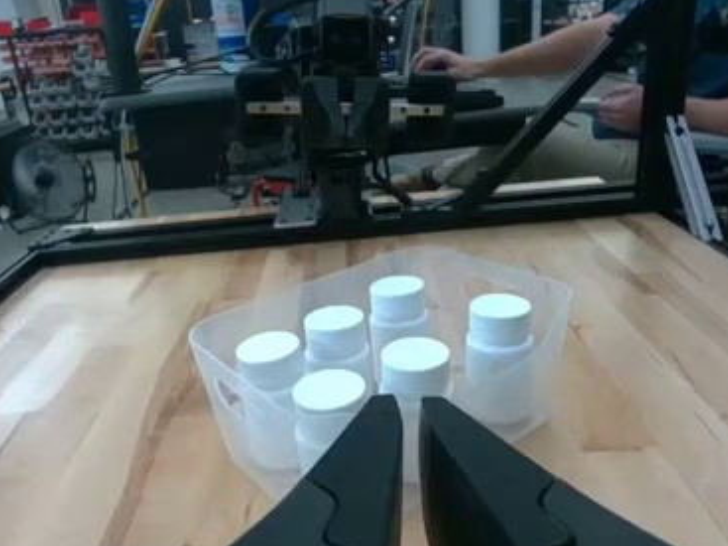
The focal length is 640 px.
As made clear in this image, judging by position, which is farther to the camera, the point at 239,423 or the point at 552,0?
the point at 552,0

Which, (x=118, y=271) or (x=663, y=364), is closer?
(x=663, y=364)

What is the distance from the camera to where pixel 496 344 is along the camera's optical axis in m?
0.357

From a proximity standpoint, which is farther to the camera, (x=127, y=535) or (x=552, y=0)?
(x=552, y=0)

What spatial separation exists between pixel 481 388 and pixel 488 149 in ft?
2.622

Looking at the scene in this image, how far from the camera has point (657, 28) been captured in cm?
69.5

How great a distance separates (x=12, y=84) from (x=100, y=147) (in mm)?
601

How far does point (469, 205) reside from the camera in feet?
2.554

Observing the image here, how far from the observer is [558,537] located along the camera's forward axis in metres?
0.060

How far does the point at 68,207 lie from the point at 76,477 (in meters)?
3.713

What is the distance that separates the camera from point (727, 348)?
0.458 meters

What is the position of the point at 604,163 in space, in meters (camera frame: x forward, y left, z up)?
(0.938, -0.344, 0.155)

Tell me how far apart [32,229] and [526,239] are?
3.635m

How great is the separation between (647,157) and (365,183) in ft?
1.062

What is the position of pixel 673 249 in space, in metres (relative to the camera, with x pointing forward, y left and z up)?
(0.642, -0.306, 0.023)

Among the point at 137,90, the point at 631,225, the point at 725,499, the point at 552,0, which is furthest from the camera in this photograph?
the point at 552,0

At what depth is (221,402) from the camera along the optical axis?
35.5 cm

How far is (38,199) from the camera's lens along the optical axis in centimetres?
369.0

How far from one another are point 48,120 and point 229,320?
159.24 inches

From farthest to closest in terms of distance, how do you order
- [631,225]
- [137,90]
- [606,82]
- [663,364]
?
[137,90] → [606,82] → [631,225] → [663,364]

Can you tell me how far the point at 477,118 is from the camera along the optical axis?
42.00 inches

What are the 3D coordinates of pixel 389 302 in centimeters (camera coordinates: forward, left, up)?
(35.2, -1.4, -1.7)

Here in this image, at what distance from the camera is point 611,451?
0.366 meters
